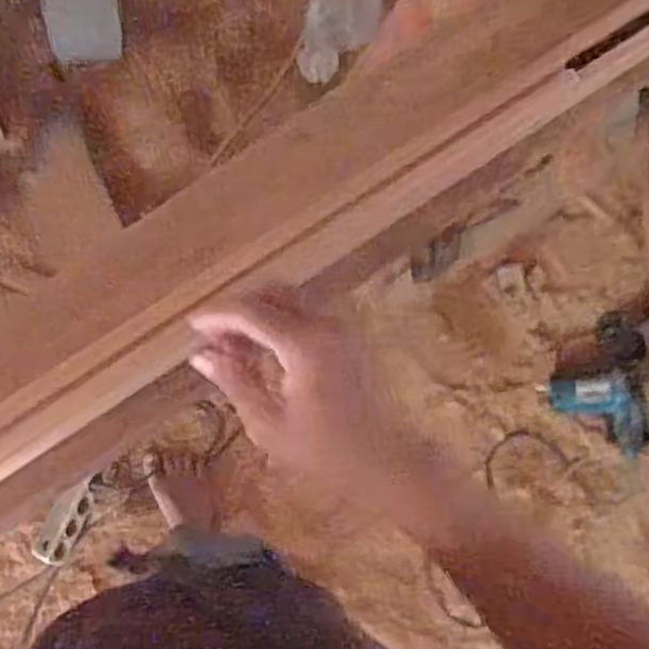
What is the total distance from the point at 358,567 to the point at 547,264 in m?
0.674

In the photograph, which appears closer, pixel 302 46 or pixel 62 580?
pixel 62 580

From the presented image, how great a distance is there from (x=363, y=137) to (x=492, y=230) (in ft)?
0.975

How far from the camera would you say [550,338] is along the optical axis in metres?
1.478

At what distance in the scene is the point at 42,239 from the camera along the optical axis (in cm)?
123.8

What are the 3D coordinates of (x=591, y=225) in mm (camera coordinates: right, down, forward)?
(487, -176, 1491)

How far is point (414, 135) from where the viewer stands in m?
1.448

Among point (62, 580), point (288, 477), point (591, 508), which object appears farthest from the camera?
point (591, 508)

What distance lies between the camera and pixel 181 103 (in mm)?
1330

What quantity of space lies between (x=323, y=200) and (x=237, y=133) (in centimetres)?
21.2

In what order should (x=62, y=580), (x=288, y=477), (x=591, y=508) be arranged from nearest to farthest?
(x=62, y=580) → (x=288, y=477) → (x=591, y=508)

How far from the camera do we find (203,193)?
1390 mm

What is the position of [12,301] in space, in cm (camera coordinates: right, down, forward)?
(-54.2, -3.8, 120.6)

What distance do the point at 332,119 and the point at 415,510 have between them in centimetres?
74.4

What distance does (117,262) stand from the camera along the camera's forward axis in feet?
4.364

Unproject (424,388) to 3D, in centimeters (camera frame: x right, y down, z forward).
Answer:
(17.9, 12.7, 140.6)

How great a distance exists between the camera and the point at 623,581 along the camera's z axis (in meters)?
1.437

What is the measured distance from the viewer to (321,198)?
4.803 feet

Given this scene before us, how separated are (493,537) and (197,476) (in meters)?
0.578

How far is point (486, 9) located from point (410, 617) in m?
1.118

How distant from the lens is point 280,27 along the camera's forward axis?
1.360 meters

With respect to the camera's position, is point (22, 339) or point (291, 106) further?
point (291, 106)
